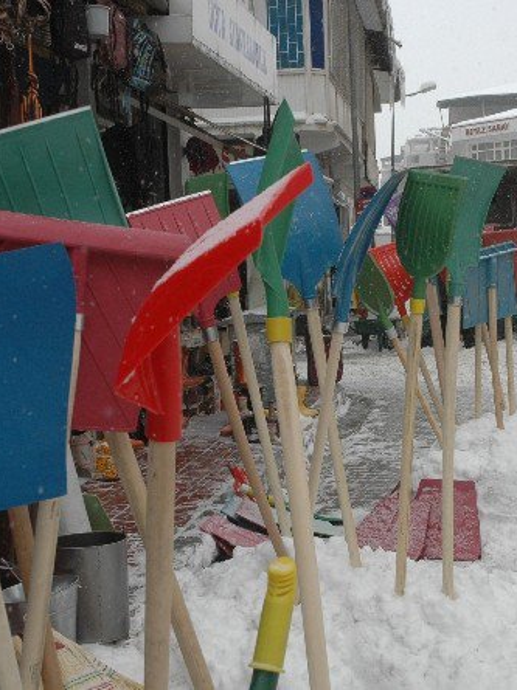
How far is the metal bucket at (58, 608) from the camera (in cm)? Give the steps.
Edge pixels: (5, 607), (77, 607)
Real span ≈ 21.5 cm
Span in the image = 77 - 5 = 72 px
Focal length ≈ 960 px
Depth = focal length * real span / span in the image = 960 * 21.5 / 72 = 286.7 cm
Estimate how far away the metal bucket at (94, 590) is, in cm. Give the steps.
Edge pixels: (90, 531), (95, 644)
Real span ≈ 35.5 cm
Span in the image = sqrt((95 - 90)^2 + (644 - 531)^2) = 113 px
Depth = focal length * real span / span in the image = 960 * 35.5 / 113 = 301.6 cm
